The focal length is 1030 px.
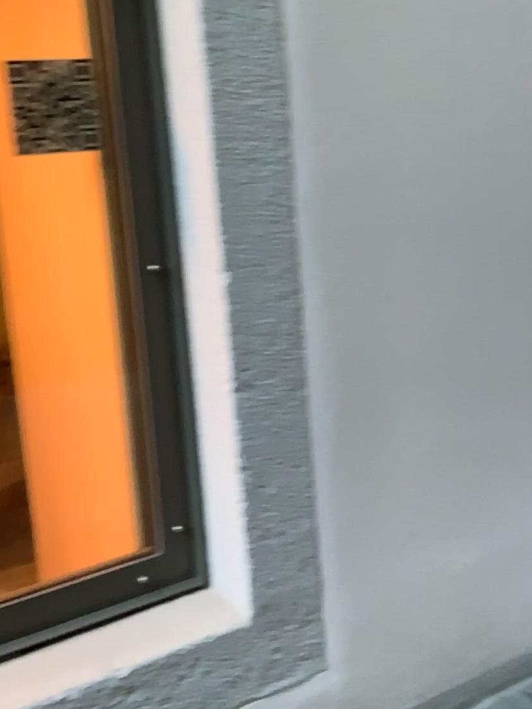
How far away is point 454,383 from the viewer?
197 cm

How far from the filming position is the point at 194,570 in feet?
6.21

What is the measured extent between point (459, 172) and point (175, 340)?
0.62 meters

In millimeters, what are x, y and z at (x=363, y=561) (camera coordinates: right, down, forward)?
(181, 384, 1927)

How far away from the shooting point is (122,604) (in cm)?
184

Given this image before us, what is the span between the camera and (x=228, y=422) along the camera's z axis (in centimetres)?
176

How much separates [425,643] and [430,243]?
2.58 ft

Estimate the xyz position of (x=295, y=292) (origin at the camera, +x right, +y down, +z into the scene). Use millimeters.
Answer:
(51, -106, 1749)

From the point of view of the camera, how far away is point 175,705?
1761mm

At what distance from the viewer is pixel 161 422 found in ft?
6.10

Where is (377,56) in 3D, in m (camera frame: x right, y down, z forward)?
(0.19, -0.52, 1.76)

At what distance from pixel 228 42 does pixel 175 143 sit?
7.3 inches

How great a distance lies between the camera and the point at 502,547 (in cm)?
211

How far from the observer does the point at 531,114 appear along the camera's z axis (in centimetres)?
198

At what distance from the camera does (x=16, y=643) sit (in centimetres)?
175
